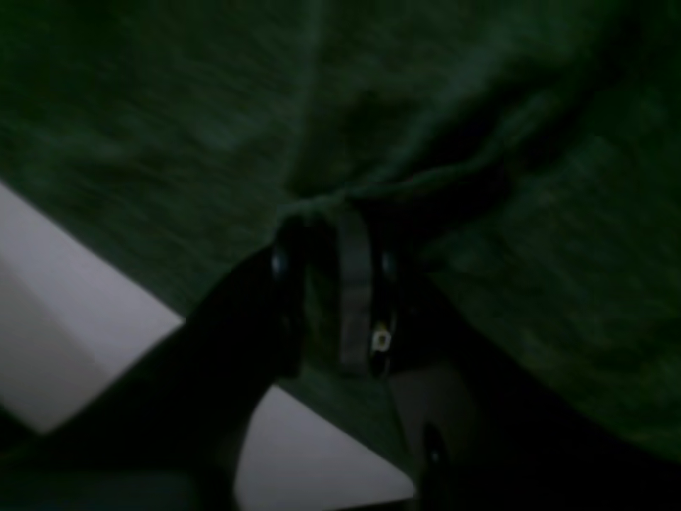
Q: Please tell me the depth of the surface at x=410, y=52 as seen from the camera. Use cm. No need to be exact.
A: Approx. 9 centimeters.
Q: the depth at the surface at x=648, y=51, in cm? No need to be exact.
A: Approx. 9 centimeters.
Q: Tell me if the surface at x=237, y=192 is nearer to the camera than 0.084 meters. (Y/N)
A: N.
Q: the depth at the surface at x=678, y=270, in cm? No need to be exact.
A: Approx. 11 centimeters.
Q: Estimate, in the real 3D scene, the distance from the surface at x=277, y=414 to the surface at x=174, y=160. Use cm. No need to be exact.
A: Approx. 15 centimeters.
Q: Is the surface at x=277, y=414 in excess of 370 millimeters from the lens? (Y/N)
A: N.
